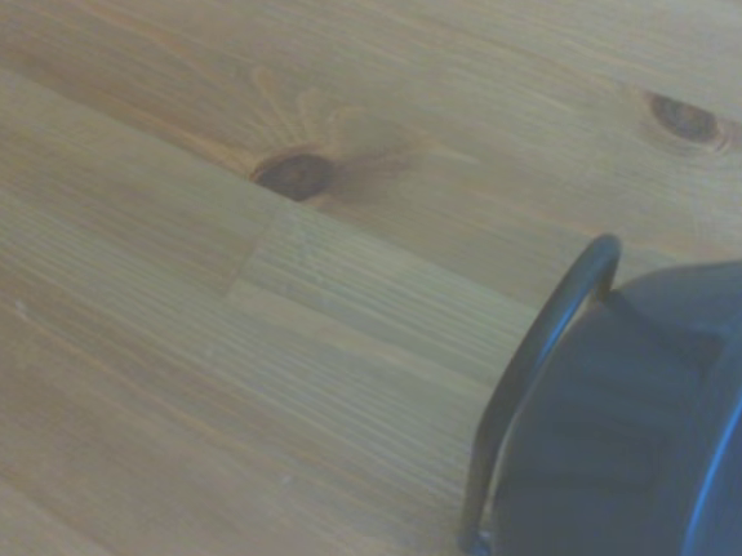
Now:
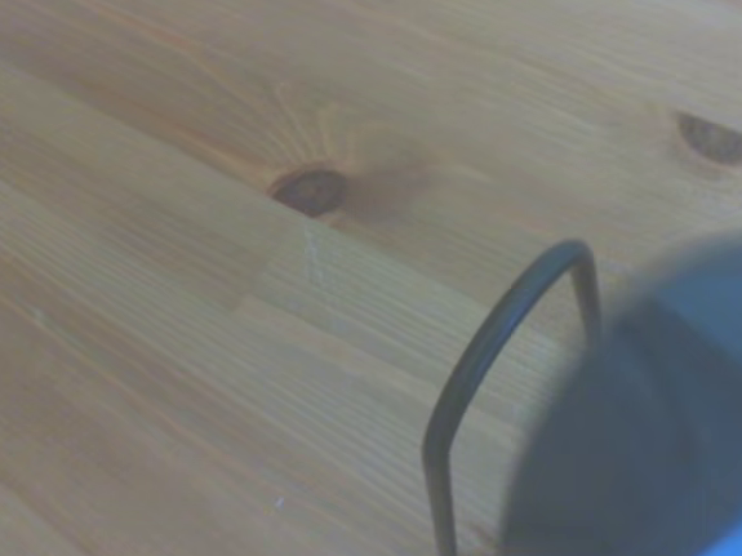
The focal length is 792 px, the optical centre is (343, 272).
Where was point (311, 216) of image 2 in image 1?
[297, 200]
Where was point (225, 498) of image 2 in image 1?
[227, 481]
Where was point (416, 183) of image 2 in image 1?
[400, 165]
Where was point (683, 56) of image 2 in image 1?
[651, 38]
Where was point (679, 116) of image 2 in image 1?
[651, 97]
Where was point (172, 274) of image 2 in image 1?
[158, 261]
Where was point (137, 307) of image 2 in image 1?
[124, 296]
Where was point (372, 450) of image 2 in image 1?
[372, 427]
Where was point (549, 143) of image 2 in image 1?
[528, 124]
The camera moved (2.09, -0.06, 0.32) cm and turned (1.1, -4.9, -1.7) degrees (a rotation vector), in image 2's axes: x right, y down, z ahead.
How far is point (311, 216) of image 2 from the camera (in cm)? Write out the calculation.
Same point in image 1: (297, 200)
Lens distortion: small
Without the rotation = (297, 200) rotated by (-1.1, 4.9, 1.7) degrees = (367, 215)
Disparity in x = 367 - 311 = 56 px
Pixels from centre = 367 - 343 = 24 px
Depth = (focal length × move right - pixels from centre × move ahead) / disparity = (792 × 2.09 - 24 × 0.32) / 56 = (1655.28 - 7.68) / 56 = 1647.6 / 56 = 29.4 cm
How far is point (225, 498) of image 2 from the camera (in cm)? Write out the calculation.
Same point in image 1: (227, 481)
Lens distortion: small
Without the rotation = (227, 481) rotated by (-1.1, 4.9, 1.7) degrees = (289, 493)
Disparity in x = 289 - 225 = 64 px
Pixels from centre = 289 - 343 = -54 px
Depth = (focal length × move right - pixels from centre × move ahead) / disparity = (792 × 2.09 - (-54) × 0.32) / 64 = (1655.28 - (-17.28)) / 64 = 1672.56 / 64 = 26.1 cm
